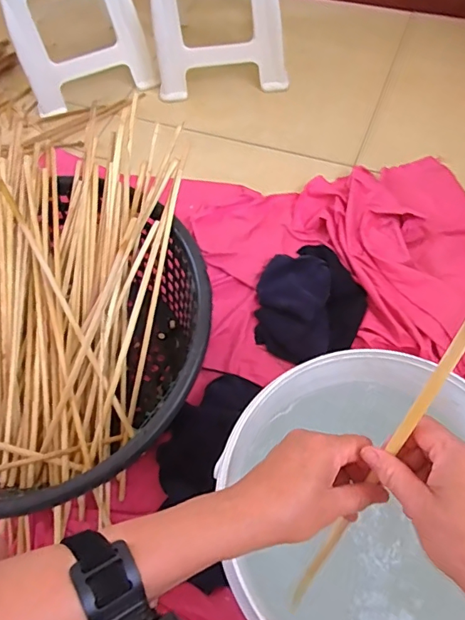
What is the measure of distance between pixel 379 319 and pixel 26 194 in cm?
61.2

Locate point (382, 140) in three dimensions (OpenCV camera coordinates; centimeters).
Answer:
(33.8, -38.1, 107.7)

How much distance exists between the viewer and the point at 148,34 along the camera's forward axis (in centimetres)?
113.6

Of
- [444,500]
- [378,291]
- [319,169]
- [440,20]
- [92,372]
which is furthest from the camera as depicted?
[440,20]

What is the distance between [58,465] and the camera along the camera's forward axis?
2.228 ft

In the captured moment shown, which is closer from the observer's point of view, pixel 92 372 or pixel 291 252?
pixel 92 372

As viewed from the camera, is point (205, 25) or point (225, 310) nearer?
point (225, 310)

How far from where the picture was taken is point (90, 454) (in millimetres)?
677

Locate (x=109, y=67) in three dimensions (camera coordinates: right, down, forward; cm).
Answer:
(-29.5, -58.8, 116.9)

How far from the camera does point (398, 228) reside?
889 mm

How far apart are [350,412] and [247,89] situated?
92.9 cm

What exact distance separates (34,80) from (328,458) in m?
1.121

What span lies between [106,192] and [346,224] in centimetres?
44.7

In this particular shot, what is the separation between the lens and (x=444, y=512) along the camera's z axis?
0.305 metres

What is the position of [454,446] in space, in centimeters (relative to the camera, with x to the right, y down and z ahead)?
(14.6, 9.0, 31.5)

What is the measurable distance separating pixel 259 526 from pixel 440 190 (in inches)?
32.96

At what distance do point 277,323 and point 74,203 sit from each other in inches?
15.07

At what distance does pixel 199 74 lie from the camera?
1151mm

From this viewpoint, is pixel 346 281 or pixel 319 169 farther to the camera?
pixel 319 169

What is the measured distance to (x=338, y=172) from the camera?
106.6 cm

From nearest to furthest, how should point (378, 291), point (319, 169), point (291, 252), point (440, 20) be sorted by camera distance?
point (378, 291) → point (291, 252) → point (319, 169) → point (440, 20)

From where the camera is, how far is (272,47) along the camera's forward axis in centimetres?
108.7

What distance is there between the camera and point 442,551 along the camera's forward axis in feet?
0.985
